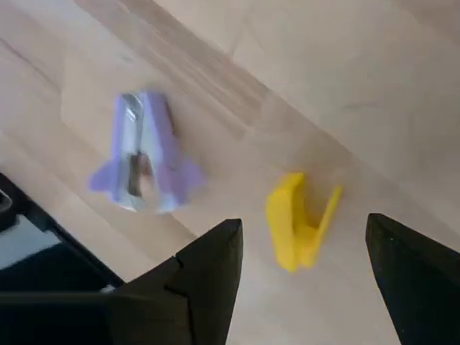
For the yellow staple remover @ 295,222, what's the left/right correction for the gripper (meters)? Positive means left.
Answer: 0.002
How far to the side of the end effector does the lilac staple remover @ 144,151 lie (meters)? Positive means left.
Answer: 0.067
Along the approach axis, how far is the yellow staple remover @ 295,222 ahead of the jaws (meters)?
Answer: 0.015
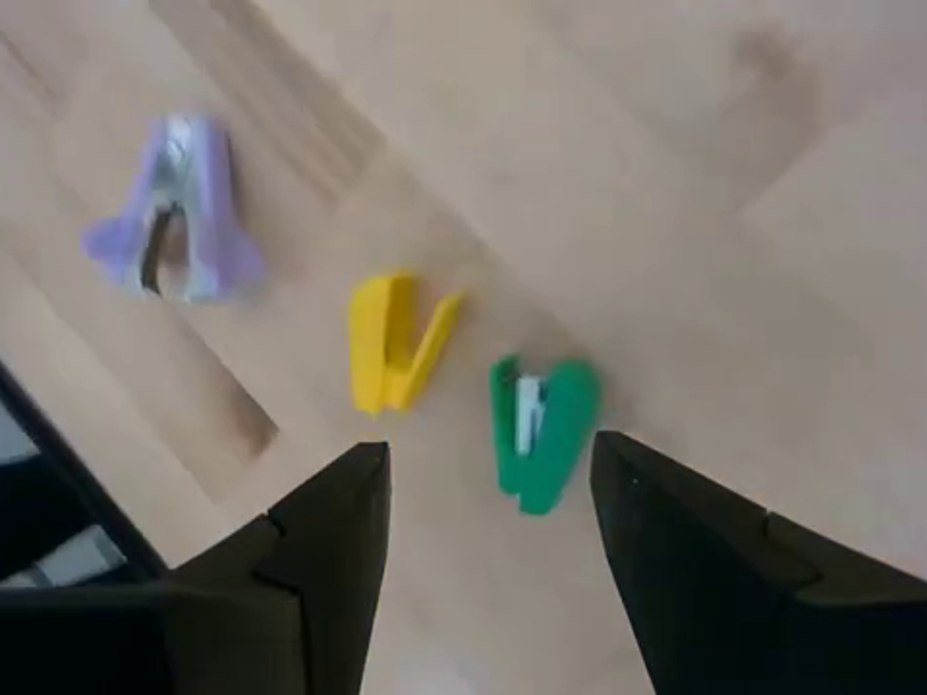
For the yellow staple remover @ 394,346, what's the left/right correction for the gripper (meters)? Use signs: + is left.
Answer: 0.020
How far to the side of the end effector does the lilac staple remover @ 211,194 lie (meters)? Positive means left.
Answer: 0.073
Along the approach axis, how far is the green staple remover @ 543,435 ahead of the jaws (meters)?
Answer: 0.042
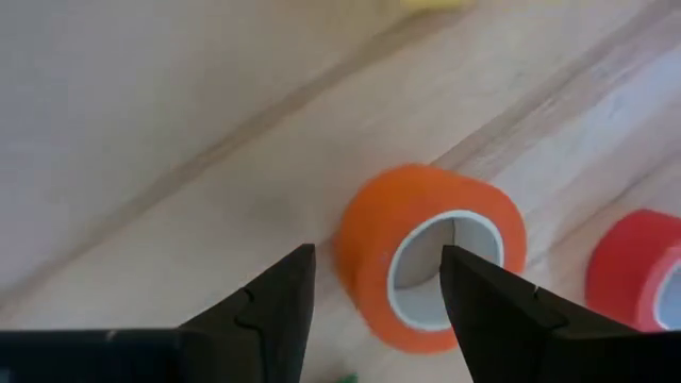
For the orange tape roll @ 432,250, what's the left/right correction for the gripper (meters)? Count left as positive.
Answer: -0.024
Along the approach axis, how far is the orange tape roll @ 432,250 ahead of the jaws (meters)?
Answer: 0.019
